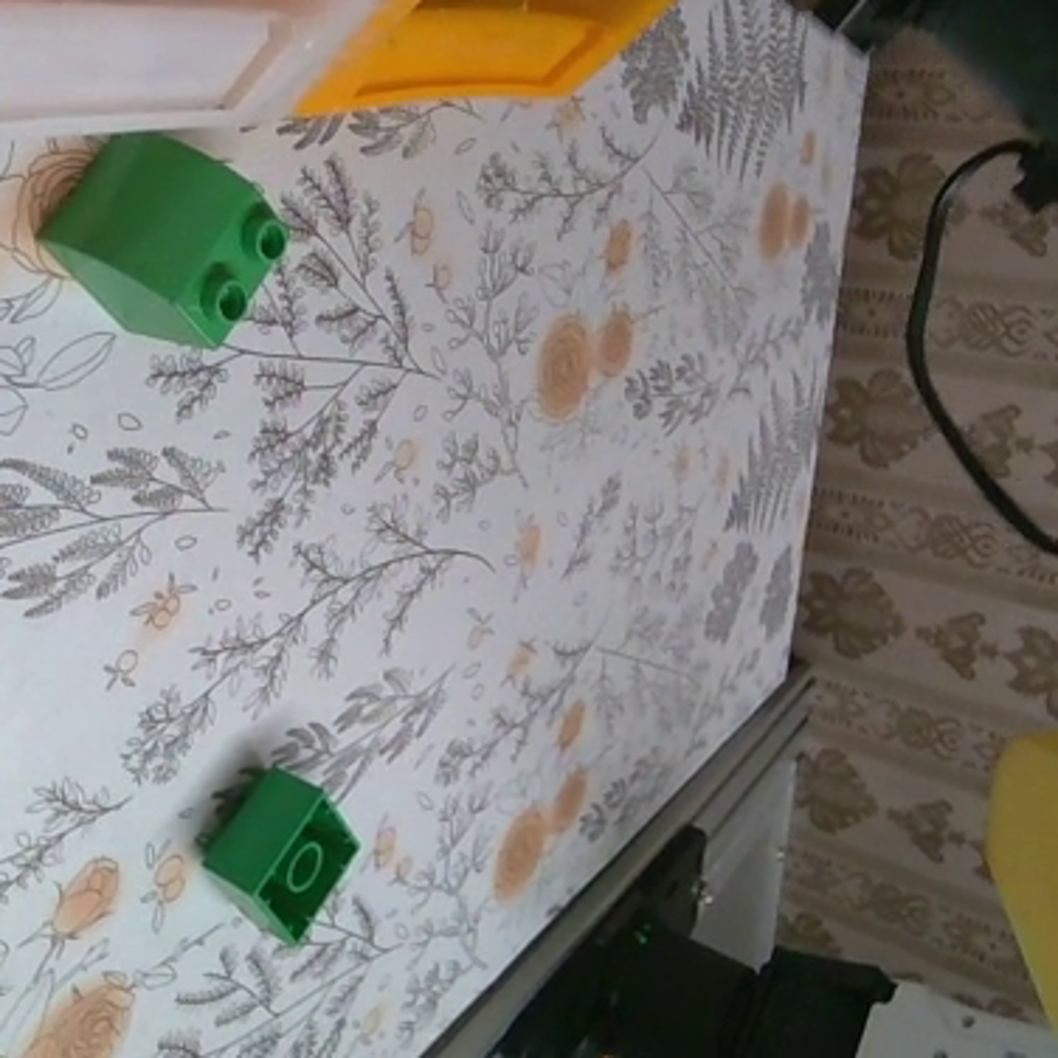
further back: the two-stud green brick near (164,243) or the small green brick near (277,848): small green brick
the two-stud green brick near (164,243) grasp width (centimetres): 4.2
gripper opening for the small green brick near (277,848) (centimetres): 4.0
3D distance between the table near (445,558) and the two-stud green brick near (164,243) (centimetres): 18.0
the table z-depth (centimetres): 36.4
